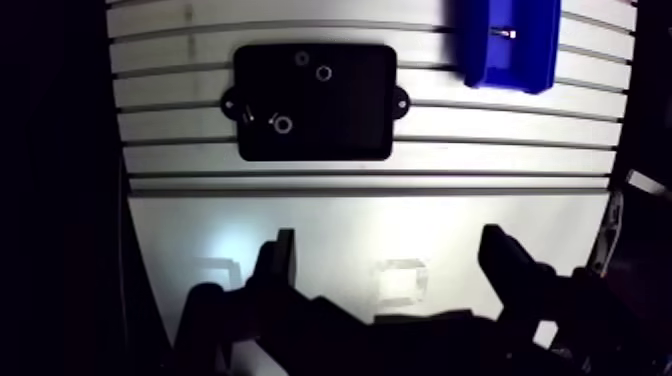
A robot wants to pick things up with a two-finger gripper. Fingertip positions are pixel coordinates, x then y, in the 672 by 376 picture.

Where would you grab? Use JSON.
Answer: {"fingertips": [[312, 35], [312, 59]]}

